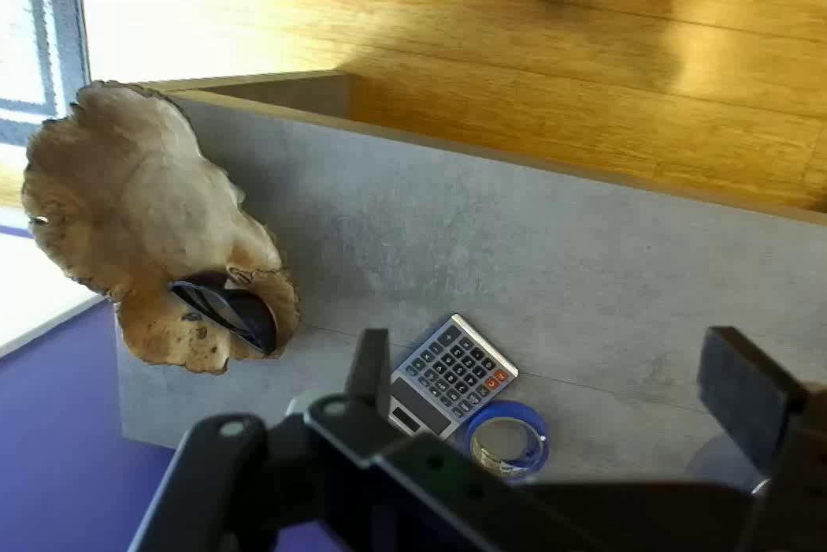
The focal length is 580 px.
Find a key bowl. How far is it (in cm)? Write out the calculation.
Pixel: (155, 197)
Endpoints: (65, 116), (242, 359)
Span in pixels = √((242 - 65)² + (359 - 116)²) = 301 px
Actual span ≈ 29.3 cm
Distance from the camera = focal length · actual span / span in pixels = 580 · 29.3 / 301 = 56.5 cm
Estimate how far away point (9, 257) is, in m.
1.186
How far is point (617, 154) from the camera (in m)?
1.249
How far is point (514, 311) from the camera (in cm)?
61.0
